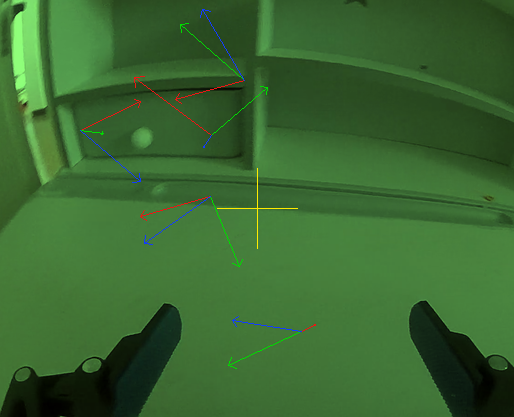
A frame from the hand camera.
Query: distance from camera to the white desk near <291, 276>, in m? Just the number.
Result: 0.196
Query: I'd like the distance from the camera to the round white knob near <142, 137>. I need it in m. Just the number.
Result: 0.303
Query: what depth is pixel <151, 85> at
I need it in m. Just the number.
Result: 0.265
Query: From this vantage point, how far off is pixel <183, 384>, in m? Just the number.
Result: 0.132
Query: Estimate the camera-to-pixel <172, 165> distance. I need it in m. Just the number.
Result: 0.323
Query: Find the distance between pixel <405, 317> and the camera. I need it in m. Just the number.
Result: 0.163
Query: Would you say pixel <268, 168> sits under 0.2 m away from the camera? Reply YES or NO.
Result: NO.
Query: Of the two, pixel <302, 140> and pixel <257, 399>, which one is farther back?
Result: pixel <302, 140>
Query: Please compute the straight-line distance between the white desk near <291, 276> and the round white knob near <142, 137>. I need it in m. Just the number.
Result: 0.231
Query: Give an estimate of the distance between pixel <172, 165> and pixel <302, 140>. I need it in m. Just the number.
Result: 0.182
